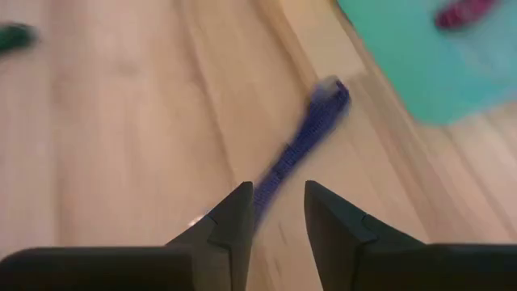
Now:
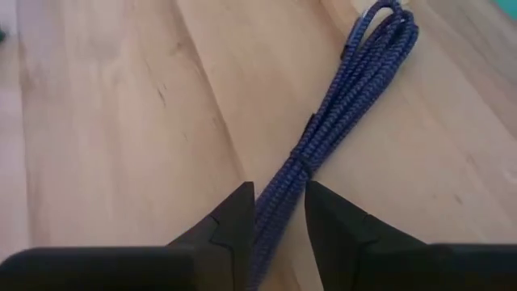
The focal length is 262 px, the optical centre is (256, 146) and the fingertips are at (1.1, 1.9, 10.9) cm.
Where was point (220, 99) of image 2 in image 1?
[219, 122]
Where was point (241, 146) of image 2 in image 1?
[233, 160]
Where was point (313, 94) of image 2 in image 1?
[284, 127]
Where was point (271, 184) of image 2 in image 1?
[256, 190]
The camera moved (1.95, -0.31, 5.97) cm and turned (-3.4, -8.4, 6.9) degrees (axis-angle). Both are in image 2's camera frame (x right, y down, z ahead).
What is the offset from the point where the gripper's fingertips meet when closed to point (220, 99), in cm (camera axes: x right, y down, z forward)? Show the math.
Same point in image 1: (219, 122)
Lens distortion: small
Corrected for the turn = (219, 122) rotated by (3.4, 8.4, -6.9) degrees = (254, 109)
Shift in x = 254 - 220 = 34 px
Pixels from centre = 254 - 256 = -2 px
Depth = (focal length * move right - pixels from centre * move ahead) / shift = (262 * 1.95 - (-2) * 5.97) / 34 = (510.9 - (-11.94)) / 34 = 522.84 / 34 = 15.4 cm
Right of the camera = (x - centre x) * depth / focal length = (220 - 256) * 15.4 / 262 = -2.1 cm
Down from the camera = (y - centre y) * depth / focal length = (99 - 146) * 15.4 / 262 = -2.8 cm
From the fingertips = (right, down, depth) - fingertips = (-2.1, -2.8, 15.4) - (1.1, 1.9, 10.9) = (-3.2, -4.7, 4.5) cm
If I closed now, would that point be between the fingertips? no
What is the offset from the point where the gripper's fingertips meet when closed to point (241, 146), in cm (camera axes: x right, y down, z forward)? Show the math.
Same point in image 1: (233, 160)
Lens distortion: small
Corrected for the turn = (233, 160) rotated by (3.4, 8.4, -6.9) degrees = (272, 145)
Shift in x = 272 - 241 = 31 px
Pixels from centre = 272 - 256 = 16 px
Depth = (focal length * move right - pixels from centre * move ahead) / shift = (262 * 1.95 - 16 * 5.97) / 31 = (510.9 - 95.52) / 31 = 415.38 / 31 = 13.4 cm
Right of the camera = (x - centre x) * depth / focal length = (241 - 256) * 13.4 / 262 = -0.8 cm
Down from the camera = (y - centre y) * depth / focal length = (146 - 146) * 13.4 / 262 = 0.0 cm
From the fingertips = (right, down, depth) - fingertips = (-0.8, 0.0, 13.4) - (1.1, 1.9, 10.9) = (-1.9, -1.9, 2.5) cm
If I closed now, would that point be between the fingertips? no
